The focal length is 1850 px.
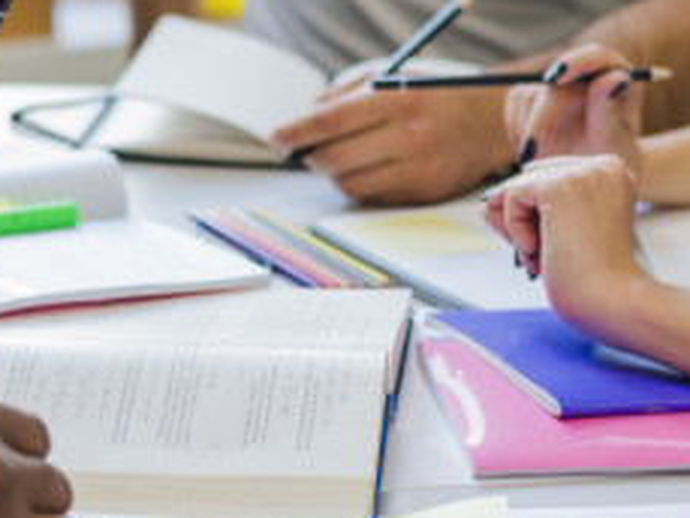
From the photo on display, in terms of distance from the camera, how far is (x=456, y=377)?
3.70 feet

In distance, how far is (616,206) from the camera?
3.88ft

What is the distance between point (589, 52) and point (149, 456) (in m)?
0.61

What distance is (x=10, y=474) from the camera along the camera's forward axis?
82cm

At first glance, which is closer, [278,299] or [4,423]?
[4,423]

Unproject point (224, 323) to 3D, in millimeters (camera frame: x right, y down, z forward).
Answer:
(-76, 41, 1165)

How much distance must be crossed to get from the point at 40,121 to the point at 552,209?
73 cm

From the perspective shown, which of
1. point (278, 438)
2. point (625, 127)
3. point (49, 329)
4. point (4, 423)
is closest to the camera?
point (4, 423)

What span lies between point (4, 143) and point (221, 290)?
48cm

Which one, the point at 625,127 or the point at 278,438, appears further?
the point at 625,127

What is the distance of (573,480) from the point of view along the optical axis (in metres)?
1.02

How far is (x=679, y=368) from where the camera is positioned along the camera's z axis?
44.0 inches

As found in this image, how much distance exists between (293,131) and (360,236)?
0.15 metres

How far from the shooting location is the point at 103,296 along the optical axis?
4.03 ft

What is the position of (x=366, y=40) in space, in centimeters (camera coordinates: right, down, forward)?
(2, -24, 203)

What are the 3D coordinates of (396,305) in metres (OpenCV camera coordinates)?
(0.03, 0.03, 1.18)

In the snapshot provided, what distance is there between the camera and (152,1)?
236 centimetres

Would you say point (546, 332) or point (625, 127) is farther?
point (625, 127)

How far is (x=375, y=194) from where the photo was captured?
1.51 meters

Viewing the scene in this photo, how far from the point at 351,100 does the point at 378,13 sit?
493 millimetres

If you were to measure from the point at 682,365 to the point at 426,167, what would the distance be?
0.44m

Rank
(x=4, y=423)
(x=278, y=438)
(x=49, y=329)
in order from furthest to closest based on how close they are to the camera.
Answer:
(x=49, y=329)
(x=278, y=438)
(x=4, y=423)

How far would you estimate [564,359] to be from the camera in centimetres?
114
